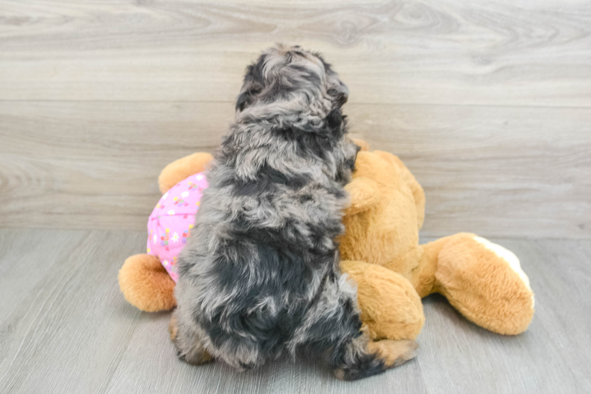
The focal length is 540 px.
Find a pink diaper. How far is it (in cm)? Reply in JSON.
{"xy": [174, 221], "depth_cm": 54.8}
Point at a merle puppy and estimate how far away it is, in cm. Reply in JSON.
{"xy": [277, 231], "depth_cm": 45.4}
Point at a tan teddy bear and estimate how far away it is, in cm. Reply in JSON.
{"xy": [384, 259], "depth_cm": 52.6}
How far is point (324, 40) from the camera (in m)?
0.615
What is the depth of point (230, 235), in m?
0.452
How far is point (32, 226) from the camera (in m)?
0.743
